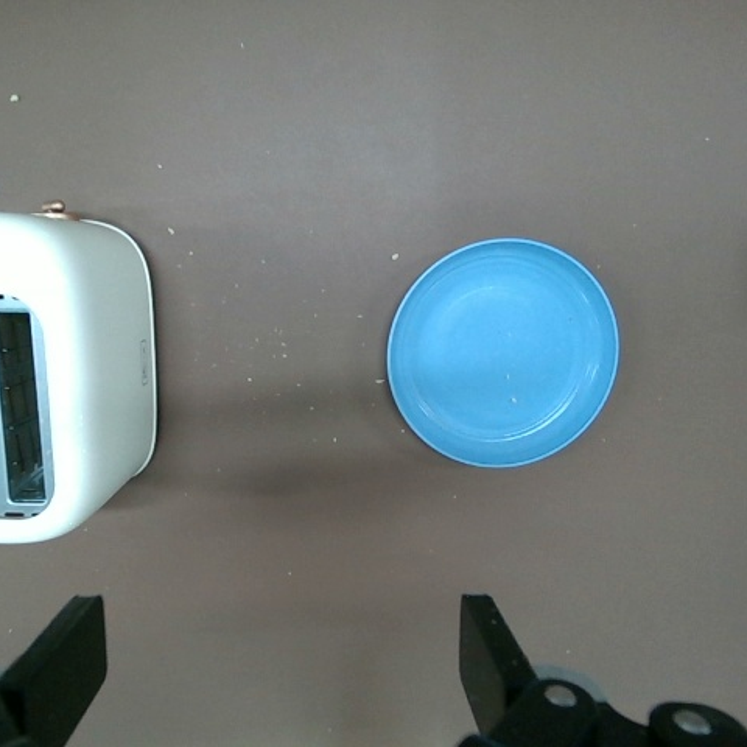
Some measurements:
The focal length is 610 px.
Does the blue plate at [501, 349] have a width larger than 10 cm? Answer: yes
